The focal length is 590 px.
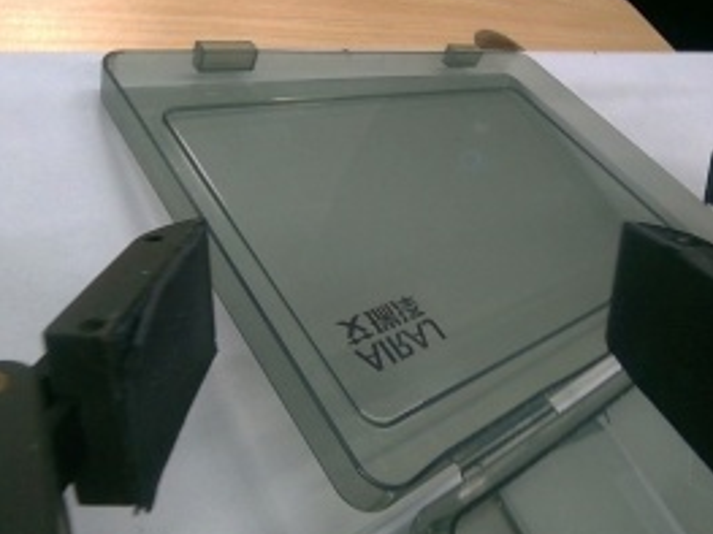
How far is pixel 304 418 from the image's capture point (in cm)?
11.3

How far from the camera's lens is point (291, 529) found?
12.5cm

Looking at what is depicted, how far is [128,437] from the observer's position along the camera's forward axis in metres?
0.070

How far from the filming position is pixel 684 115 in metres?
0.364

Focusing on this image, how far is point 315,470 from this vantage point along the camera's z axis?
0.441ft

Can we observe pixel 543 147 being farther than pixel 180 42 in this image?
Yes

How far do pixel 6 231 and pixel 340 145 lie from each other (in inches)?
4.12

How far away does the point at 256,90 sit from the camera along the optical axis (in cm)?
19.2

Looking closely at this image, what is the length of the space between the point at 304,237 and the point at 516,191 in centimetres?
10.0

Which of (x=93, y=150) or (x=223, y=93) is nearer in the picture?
(x=93, y=150)

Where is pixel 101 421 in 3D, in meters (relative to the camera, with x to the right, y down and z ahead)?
(-0.030, 0.018, 0.069)

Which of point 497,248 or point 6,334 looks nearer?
point 6,334

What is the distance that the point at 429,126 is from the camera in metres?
0.228

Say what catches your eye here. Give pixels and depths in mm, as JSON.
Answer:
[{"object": "lid", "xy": [389, 196], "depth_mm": 194}]

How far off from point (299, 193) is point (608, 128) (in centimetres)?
17.8

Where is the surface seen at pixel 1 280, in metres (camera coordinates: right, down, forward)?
(-0.077, 0.003, 0.126)

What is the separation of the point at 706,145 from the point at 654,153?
0.208 ft

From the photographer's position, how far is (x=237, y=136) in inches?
6.94
